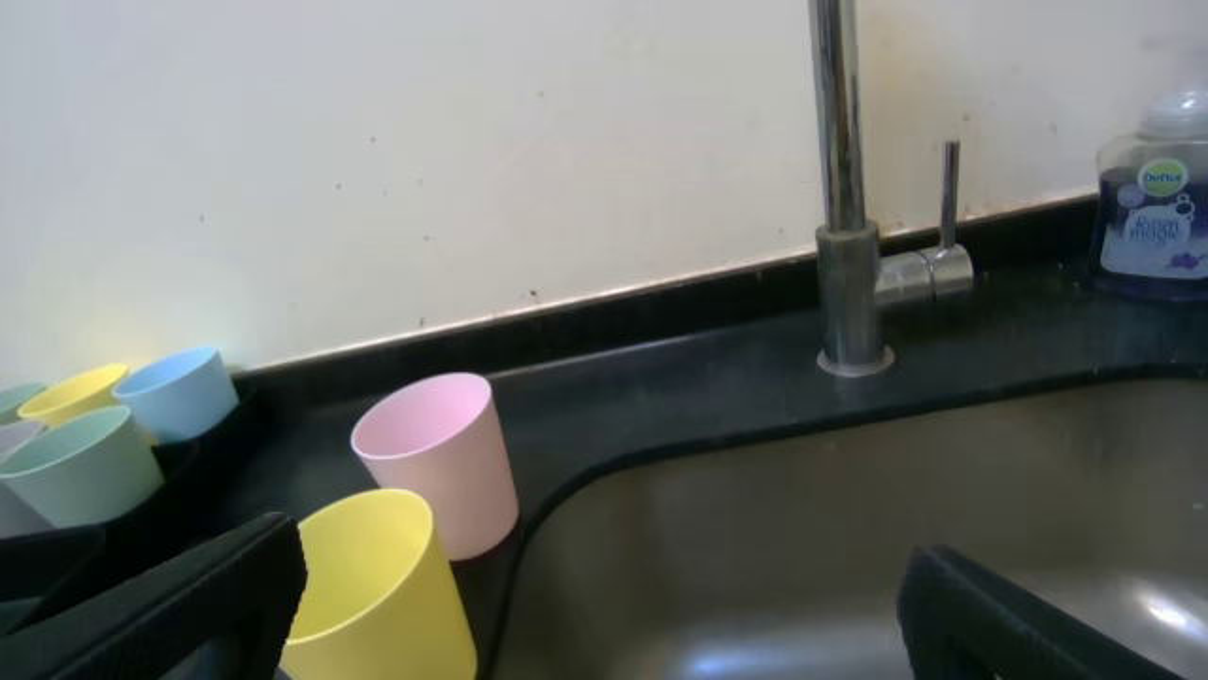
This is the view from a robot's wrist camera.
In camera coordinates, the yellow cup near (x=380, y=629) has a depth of 21 cm.
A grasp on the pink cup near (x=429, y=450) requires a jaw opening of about 6 cm.
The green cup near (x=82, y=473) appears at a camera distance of 38 cm.
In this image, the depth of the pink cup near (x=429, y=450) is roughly 29 cm.
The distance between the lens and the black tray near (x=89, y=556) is 36 cm.
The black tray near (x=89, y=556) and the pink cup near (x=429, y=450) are 24 cm apart.
